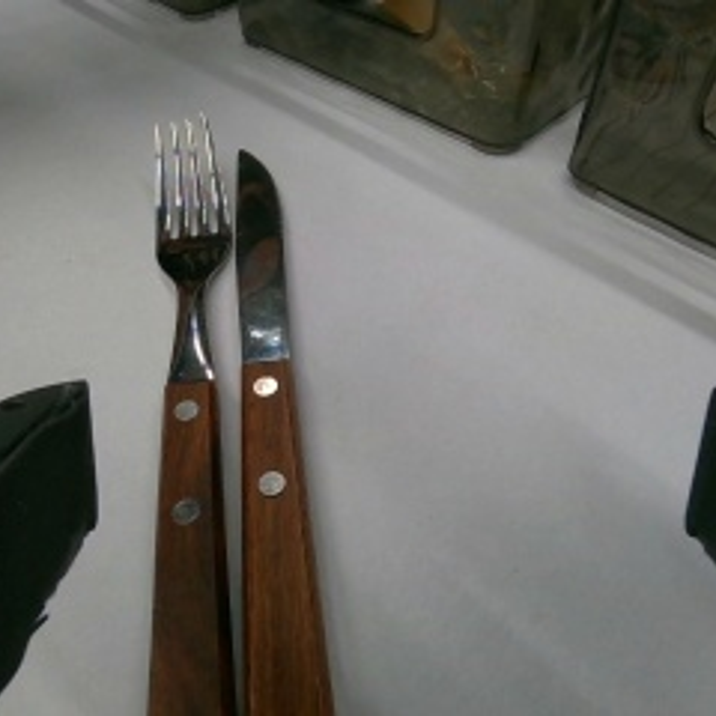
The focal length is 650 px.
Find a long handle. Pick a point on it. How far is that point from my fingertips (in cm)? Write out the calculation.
Where the fingertips would meet: at (375, 396), depth ≈ 11.2 cm
Long handle: at (192, 651), depth ≈ 11.9 cm
Forward = object depth - fingertip depth = 11.9 - 11.2 = 0.7 cm
Right of the fingertips ≈ -3.3 cm
Down from the fingertips ≈ 4.8 cm
Total distance = √(forward² + right² + down²) = √(0.7² + (-3.3)² + 4.8²) = 5.9 cm
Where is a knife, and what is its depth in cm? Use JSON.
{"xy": [287, 660], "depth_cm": 11.7}
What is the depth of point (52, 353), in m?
0.182
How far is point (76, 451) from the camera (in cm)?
7.8
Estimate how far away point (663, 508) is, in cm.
14.1
